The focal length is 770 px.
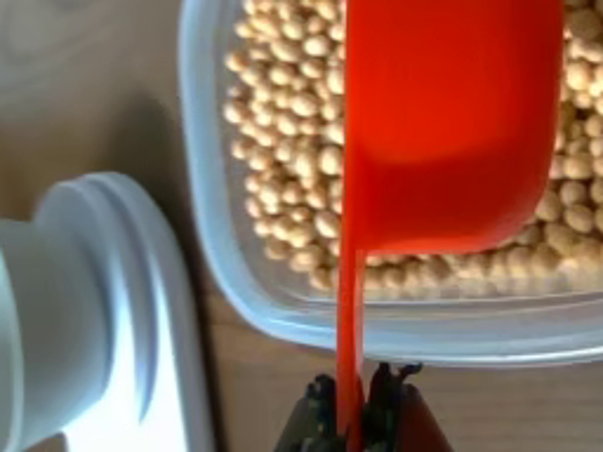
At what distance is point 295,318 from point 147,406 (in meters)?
0.204

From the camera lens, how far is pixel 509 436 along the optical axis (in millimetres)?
237

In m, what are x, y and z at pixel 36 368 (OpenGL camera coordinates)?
(-0.114, -0.061, -0.341)

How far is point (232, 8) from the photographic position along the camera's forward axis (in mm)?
217

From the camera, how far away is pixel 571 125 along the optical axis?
6.19 inches

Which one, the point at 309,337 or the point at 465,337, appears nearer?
the point at 465,337

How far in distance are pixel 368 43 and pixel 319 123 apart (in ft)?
0.363

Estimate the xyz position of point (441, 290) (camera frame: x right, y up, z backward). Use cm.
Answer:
(3.4, -1.5, -18.4)

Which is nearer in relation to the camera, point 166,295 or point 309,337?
point 309,337

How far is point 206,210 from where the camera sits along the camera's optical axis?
22.2 centimetres

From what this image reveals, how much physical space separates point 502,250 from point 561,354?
40 millimetres

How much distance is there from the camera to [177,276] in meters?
0.372

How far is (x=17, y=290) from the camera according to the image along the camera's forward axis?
34.1 centimetres

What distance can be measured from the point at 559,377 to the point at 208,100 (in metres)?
0.130

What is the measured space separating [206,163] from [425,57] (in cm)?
13.4

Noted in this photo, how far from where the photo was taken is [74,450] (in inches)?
18.76

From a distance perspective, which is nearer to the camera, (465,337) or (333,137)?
(465,337)

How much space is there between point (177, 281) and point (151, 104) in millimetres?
100

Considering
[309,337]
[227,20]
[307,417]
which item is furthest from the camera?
[227,20]

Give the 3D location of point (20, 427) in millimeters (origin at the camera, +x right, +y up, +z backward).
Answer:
(-122, -87, -345)

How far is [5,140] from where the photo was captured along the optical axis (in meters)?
0.612

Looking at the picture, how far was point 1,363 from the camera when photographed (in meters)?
0.432

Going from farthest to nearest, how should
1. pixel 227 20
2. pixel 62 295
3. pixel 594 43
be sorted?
pixel 62 295
pixel 227 20
pixel 594 43
